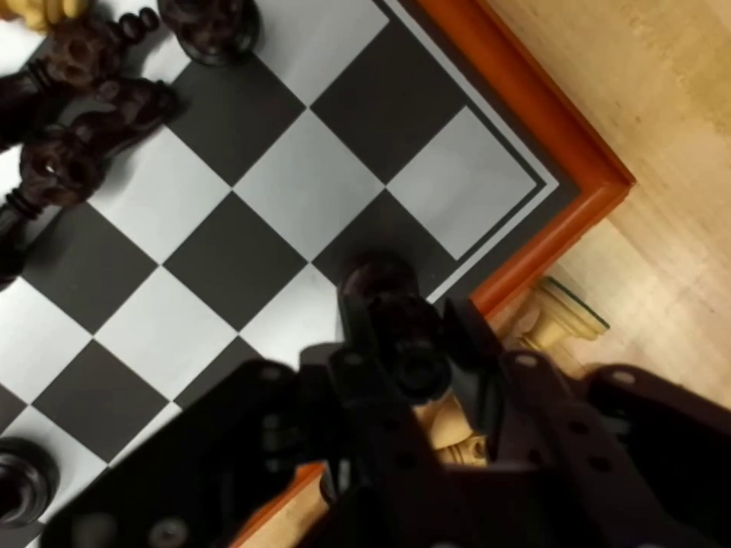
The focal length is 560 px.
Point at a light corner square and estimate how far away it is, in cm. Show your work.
Pixel: (463, 183)
Edges: (420, 223), (501, 145)
Size in pixels = √((501 - 420)² + (223 - 145)²) = 112 px
Actual size ≈ 4.0 cm
Depth = focal length · actual size / size in pixels = 560 · 4.0 / 112 = 20.0 cm
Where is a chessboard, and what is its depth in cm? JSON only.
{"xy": [531, 90], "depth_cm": 20.2}
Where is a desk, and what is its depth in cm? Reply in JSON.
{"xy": [680, 252], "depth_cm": 23.7}
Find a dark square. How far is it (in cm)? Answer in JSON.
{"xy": [403, 227], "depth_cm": 21.1}
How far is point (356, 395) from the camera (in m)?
0.109
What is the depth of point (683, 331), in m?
0.248
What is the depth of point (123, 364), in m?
0.223
